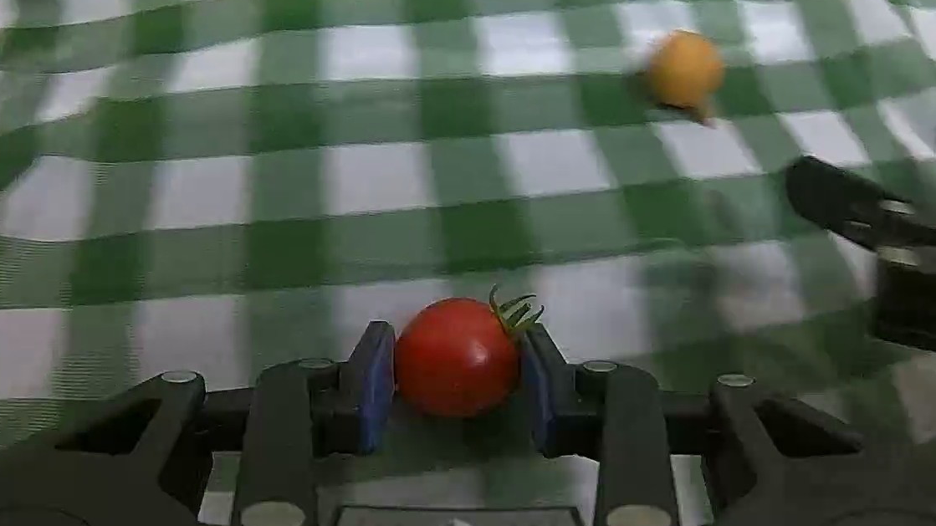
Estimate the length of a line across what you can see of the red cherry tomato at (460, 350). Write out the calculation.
Real size ≈ 3.0 cm
Opposite edges: (438, 416), (478, 300)
Size in the image = √((478 − 438)² + (416 − 300)²) = 123 px
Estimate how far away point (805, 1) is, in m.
0.25
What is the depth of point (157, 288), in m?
0.17
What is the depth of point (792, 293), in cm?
18.8
